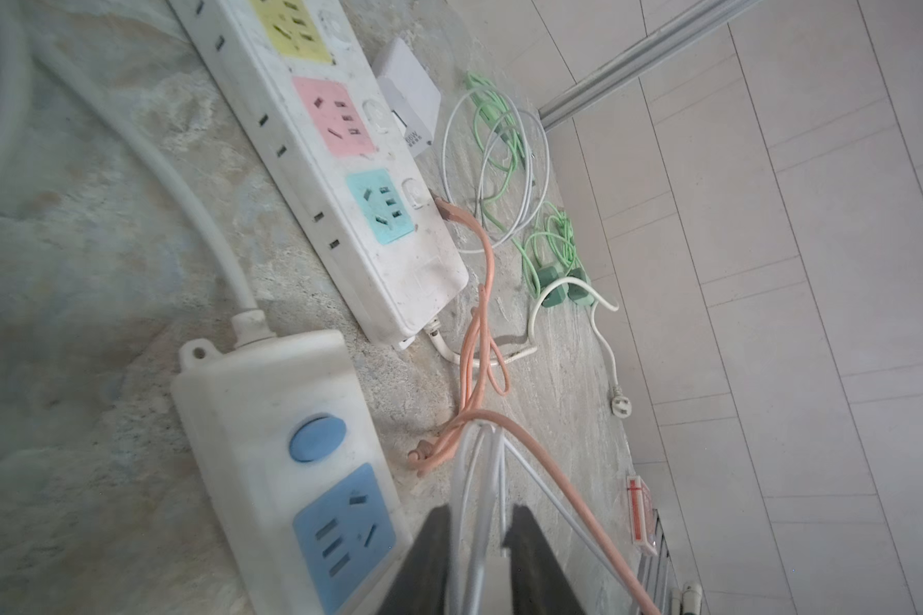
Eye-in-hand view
As pictured, are the gripper fingers to the right or the left of the white adapter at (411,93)? right
Camera-relative depth: does the white power strip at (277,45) move closer or farther to get to the white adapter? farther
Answer left or right: which side of the white power strip is the hand on in the photo? right
